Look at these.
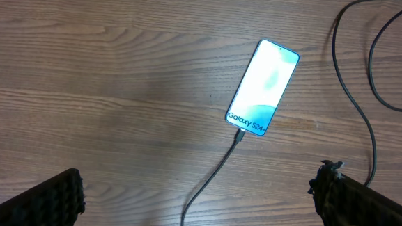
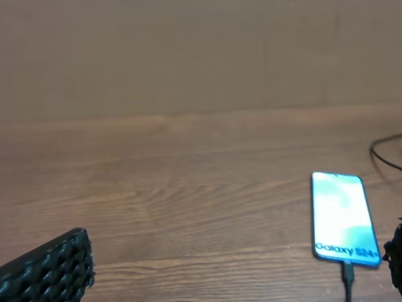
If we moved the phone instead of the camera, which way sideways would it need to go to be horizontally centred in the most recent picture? left
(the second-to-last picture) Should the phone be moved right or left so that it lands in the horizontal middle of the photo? left
